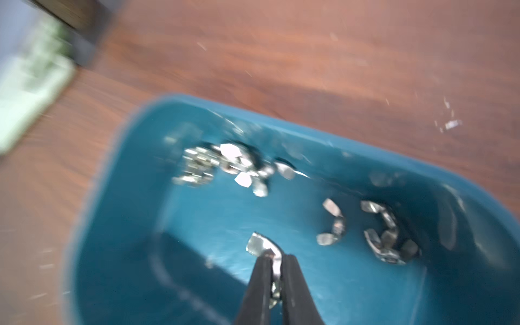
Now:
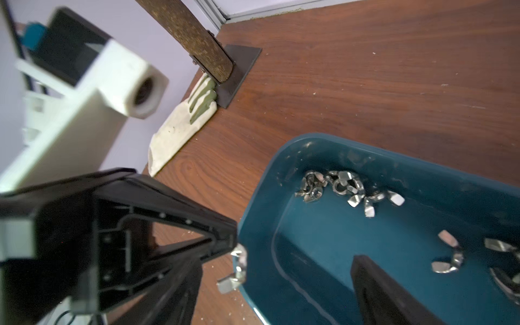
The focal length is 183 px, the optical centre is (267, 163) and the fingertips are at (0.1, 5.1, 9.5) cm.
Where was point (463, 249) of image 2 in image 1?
[343, 216]
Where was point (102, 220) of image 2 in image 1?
out of view
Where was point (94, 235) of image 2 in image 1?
out of view
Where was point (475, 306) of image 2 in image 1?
[351, 271]
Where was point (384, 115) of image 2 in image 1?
[277, 73]
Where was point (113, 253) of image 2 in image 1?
out of view
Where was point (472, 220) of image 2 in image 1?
[351, 185]
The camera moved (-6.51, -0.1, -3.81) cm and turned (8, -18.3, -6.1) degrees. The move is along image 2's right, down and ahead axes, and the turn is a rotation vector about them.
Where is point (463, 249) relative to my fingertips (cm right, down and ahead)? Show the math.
In image 1: (343, 216)
Lens distortion: small
With the camera's turn undone = (343, 216) rotated by (-8, 18.3, 6.1) degrees = (423, 275)
Disparity in x = 423 - 463 = -40 px
Pixels from centre = 423 - 267 = 156 px
Depth = (focal length * move right - pixels from centre * move ahead) / disparity = (183 * (-6.51) - 156 * (-3.81)) / (-40) = (-1191.33 - (-594.36)) / (-40) = -596.97 / (-40) = 14.9 cm
Right of the camera ~ 16.0 cm
Down from the camera ~ 6.6 cm
Offset = (right, down, depth) - fingertips = (16.0, 6.6, 14.9) - (0.1, 5.1, 9.5) = (15.9, 1.5, 5.4) cm
Between the fingers? no
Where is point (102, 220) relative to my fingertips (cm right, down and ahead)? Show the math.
In image 1: out of view, so can't triangulate
Depth ~ 9.3 cm
Right of the camera ~ -8.5 cm
Down from the camera ~ 2.7 cm
Offset = (right, down, depth) - fingertips = (-8.5, 2.7, 9.3) - (0.1, 5.1, 9.5) = (-8.6, -2.4, -0.2) cm
Between the fingers? no
